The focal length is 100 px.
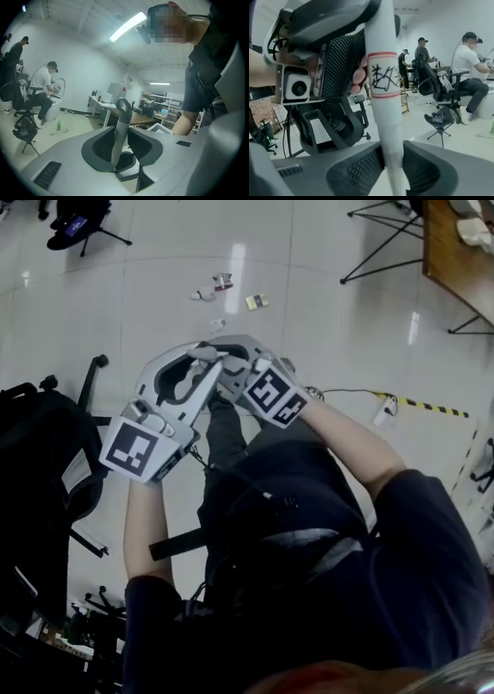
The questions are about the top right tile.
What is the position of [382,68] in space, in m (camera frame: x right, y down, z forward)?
(0.007, -0.020, 0.064)

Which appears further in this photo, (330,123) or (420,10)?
(420,10)

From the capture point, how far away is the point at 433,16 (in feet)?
5.70

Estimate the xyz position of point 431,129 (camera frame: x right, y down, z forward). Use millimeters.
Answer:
(809, 460, 1135)

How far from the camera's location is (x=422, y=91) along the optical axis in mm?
1626

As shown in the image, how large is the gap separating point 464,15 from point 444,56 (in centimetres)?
116.5

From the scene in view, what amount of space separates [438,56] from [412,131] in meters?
2.33

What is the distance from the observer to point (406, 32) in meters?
3.46

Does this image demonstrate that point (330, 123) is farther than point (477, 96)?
No

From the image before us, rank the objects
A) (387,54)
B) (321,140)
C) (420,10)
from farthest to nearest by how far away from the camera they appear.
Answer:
(420,10)
(321,140)
(387,54)

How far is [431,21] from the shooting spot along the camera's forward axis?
191.7 cm

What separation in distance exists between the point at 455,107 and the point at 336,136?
1.61 meters

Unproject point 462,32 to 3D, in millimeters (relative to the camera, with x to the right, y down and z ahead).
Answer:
(1830, -1406, 1135)

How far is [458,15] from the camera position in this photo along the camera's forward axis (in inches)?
41.29

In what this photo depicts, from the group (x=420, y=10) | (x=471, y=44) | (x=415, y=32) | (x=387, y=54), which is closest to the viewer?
(x=387, y=54)

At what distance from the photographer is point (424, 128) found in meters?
1.20

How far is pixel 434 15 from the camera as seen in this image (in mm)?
1698

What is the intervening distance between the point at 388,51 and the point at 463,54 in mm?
1426

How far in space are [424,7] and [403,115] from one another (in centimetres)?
327.7

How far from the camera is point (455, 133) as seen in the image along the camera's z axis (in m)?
0.86

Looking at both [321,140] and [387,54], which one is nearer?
[387,54]

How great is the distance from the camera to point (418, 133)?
116.5 centimetres

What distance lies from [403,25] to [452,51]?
9.110 feet
